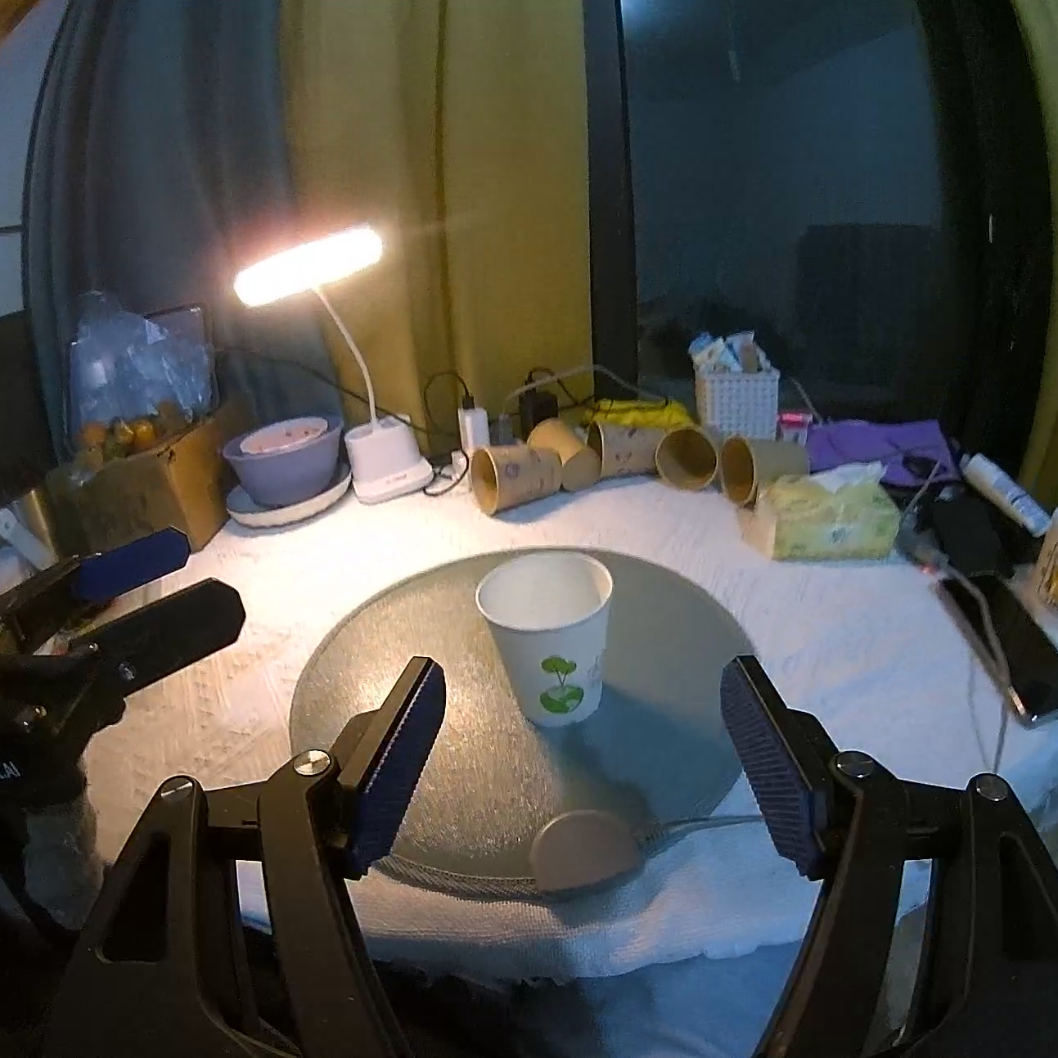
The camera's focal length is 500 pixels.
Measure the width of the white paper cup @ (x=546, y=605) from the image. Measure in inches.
~2.2 inches.
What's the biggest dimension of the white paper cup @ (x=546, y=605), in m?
~0.101 metres.
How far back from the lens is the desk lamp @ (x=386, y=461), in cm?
~60.4 centimetres.
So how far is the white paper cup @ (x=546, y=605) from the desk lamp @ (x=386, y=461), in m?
~0.408 metres.
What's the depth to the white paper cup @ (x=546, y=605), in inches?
~11.6 inches.
